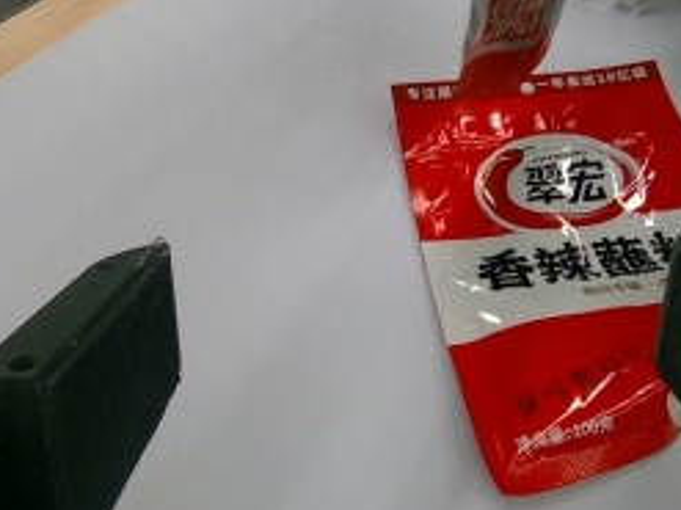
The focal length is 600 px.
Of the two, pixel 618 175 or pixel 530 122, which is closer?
pixel 618 175

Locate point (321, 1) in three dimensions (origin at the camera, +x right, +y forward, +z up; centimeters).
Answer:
(-1.4, 42.2, 18.1)

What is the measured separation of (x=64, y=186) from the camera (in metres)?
0.327

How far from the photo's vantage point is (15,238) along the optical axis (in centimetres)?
30.8

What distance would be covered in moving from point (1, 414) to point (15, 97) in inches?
14.58

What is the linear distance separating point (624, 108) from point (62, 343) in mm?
335

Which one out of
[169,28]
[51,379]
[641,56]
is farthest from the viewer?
[169,28]

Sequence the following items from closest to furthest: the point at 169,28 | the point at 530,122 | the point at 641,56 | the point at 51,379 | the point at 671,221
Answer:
1. the point at 51,379
2. the point at 671,221
3. the point at 530,122
4. the point at 641,56
5. the point at 169,28

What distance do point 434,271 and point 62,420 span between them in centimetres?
22.9

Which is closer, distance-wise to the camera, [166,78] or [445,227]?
[445,227]

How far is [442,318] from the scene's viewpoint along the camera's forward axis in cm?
26.5

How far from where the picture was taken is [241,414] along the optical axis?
24.8cm

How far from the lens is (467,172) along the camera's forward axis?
31.6cm

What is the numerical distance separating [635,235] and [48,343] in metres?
0.280

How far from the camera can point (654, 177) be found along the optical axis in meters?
0.303

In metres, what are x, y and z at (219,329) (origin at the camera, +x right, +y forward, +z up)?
(-0.054, 0.272, -0.033)

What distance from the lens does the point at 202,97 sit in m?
0.365

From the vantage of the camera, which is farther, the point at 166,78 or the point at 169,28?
the point at 169,28

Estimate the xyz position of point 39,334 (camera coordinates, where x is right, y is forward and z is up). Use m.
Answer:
(-0.035, 0.070, -0.009)

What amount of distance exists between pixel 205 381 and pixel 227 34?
0.251 meters

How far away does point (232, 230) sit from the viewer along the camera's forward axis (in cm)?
30.4

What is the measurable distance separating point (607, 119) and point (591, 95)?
0.063 ft

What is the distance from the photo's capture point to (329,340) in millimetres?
266
